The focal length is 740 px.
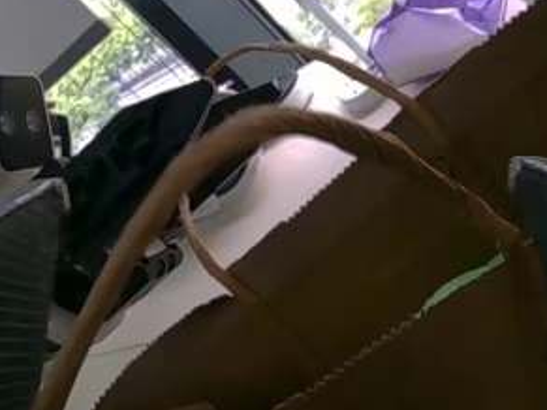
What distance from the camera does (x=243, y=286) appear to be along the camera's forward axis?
0.313 m

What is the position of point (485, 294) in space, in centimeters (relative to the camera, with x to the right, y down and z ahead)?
(4.2, 1.7, 15.3)

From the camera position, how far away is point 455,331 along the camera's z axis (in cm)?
15.7

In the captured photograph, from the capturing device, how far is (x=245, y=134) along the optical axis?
0.151 meters

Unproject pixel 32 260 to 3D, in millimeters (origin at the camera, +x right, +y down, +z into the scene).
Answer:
(-30, 7, 93)

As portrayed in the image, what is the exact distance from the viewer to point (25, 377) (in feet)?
0.289

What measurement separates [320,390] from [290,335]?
141mm

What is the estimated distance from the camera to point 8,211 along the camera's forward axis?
0.287 ft

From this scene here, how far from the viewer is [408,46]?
600mm

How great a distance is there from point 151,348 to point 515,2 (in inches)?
16.43

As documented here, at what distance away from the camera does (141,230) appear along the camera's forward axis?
0.509 ft

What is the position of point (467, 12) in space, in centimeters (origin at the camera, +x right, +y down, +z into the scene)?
(15.1, -15.0, 57.5)

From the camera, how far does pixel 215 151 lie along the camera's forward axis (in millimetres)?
149

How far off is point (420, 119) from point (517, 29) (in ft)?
0.159

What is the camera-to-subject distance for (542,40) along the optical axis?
0.268 m

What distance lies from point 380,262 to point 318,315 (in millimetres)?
34
